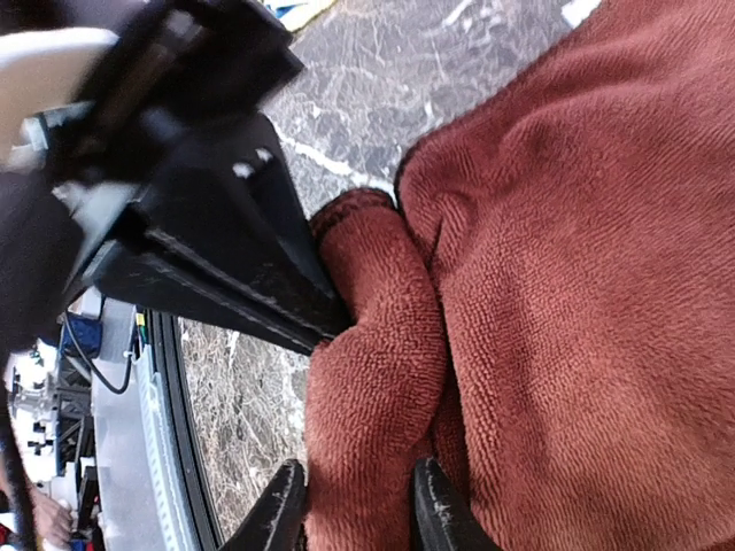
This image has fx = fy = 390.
Lining the jaws up with the towel at pixel [540, 343] requires a translation of 2 inches to the right and 1 inch up.
